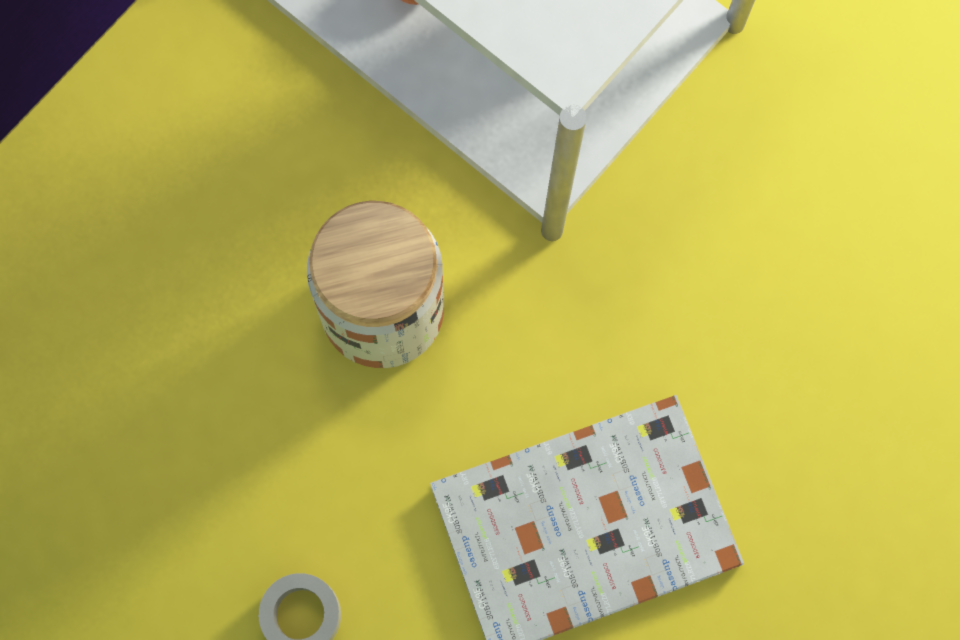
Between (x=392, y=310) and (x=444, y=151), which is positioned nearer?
(x=392, y=310)

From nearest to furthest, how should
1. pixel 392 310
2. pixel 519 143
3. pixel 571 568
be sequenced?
pixel 392 310 → pixel 571 568 → pixel 519 143

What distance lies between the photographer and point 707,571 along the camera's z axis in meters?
0.990

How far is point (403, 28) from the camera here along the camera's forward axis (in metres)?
1.080

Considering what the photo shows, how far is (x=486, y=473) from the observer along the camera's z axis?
3.292 ft

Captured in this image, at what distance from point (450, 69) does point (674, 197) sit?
0.583ft

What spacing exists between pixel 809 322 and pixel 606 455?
0.551ft

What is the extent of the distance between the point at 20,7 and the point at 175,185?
71.5 cm

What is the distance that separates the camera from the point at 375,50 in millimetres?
1076

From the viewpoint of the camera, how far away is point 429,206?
3.483ft

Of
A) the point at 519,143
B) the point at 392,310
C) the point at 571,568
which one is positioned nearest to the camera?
the point at 392,310

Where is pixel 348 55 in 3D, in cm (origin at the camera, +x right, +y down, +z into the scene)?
(-9.1, -18.3, 107.5)

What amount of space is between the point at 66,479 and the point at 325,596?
0.189 m

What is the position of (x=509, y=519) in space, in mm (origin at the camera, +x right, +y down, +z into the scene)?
(19, 128, 996)

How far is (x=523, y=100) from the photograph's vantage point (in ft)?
3.505

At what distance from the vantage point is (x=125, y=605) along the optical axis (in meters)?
0.993

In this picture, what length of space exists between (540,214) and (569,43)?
199mm

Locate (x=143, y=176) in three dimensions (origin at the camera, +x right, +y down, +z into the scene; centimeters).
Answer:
(-23.0, -9.8, 106.4)

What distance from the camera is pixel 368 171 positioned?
1.067 metres

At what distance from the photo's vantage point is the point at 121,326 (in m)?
1.038

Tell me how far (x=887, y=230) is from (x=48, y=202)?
57.2 centimetres

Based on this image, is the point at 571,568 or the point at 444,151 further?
the point at 444,151
